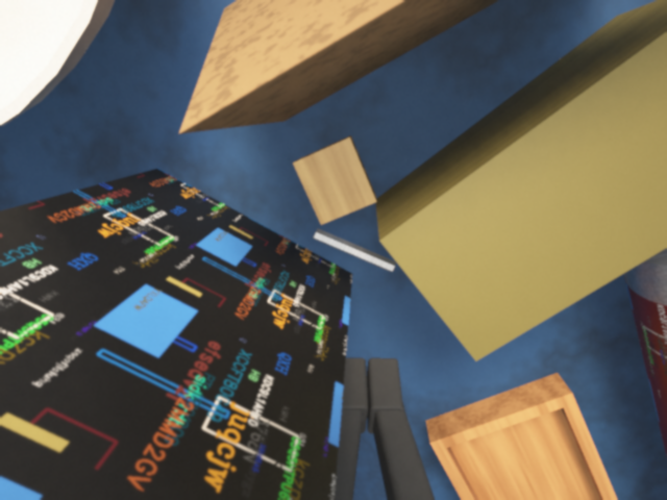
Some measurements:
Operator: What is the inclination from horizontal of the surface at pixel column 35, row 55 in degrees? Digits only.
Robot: 43
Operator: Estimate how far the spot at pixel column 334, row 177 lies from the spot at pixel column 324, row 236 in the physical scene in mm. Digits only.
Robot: 28
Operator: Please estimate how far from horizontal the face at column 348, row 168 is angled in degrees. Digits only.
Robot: 0
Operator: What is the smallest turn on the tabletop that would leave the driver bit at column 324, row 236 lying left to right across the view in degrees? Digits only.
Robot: 23
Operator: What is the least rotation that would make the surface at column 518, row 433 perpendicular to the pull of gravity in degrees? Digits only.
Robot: 0
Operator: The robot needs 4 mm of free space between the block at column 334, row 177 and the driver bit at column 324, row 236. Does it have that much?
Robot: Yes.
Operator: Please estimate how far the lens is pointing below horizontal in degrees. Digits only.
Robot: 71
